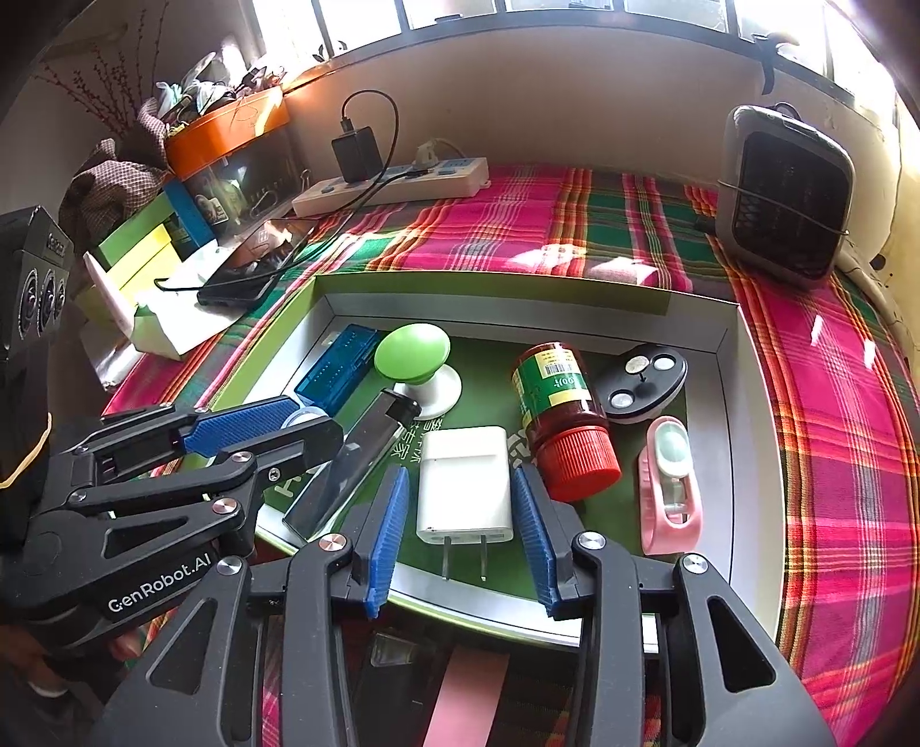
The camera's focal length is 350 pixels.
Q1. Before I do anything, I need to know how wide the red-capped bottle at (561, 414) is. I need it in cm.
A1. Around 2.9 cm, I'd say.

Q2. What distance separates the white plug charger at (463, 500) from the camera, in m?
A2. About 0.113 m.

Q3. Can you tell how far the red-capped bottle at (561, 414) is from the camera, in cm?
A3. That's 11.7 cm.

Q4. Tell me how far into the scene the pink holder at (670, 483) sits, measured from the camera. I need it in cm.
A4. I'd estimate 10.3 cm.

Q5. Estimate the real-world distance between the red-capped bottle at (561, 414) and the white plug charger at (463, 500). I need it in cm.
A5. Somewhere around 4.4 cm.

